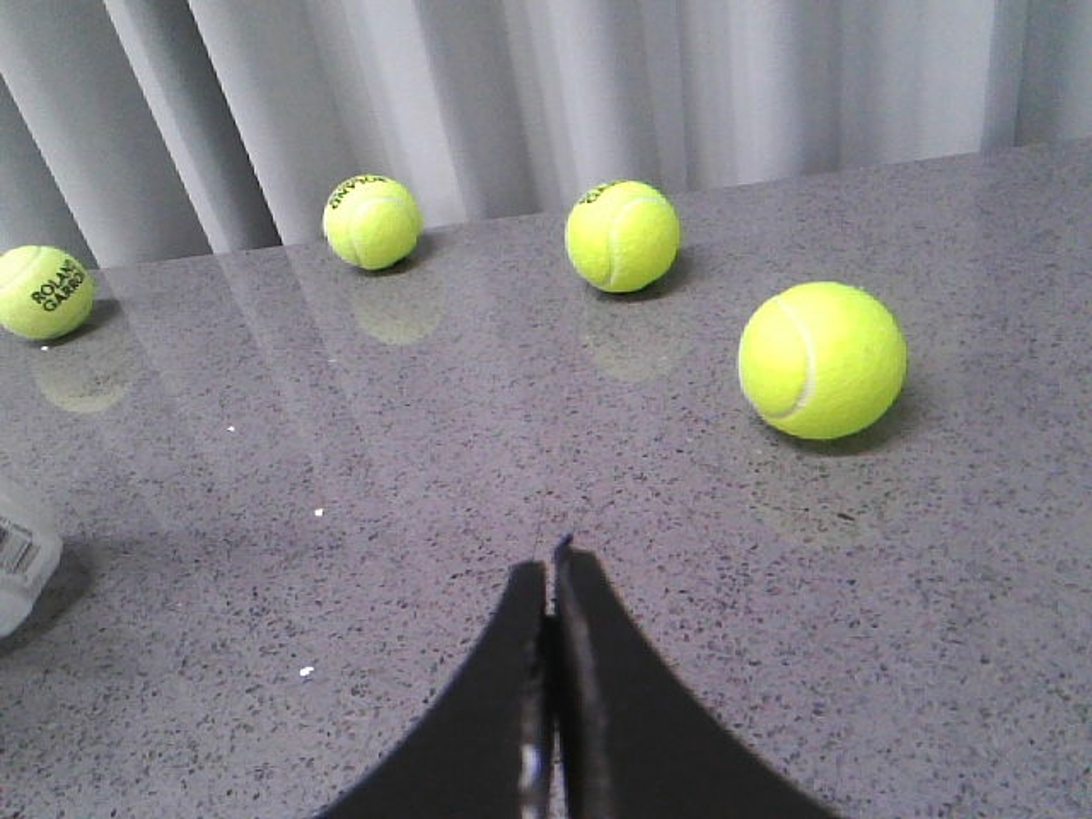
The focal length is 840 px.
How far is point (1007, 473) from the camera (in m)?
0.33
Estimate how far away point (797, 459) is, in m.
0.36
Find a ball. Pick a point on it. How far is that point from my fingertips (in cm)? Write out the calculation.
Where the fingertips would meet: pixel (562, 620), depth: about 11.7 cm
Ball: pixel (821, 348), depth: about 33.3 cm
Ahead = object depth - fingertip depth = 33.3 - 11.7 = 21.6 cm
Right of the fingertips: about 10.8 cm
Down from the fingertips: about -4.8 cm
Total distance = sqrt(ahead^2 + right^2 + down^2) = sqrt(21.6^2 + 10.8^2 + (-4.8)^2) = 24.6 cm
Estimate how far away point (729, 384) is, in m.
0.41
